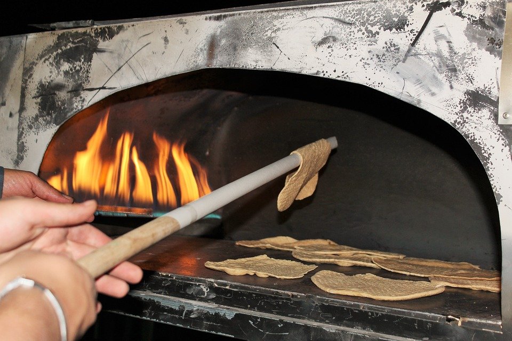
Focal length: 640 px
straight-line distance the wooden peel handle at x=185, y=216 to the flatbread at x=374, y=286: 15in
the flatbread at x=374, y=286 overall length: 9in
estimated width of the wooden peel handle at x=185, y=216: 1in
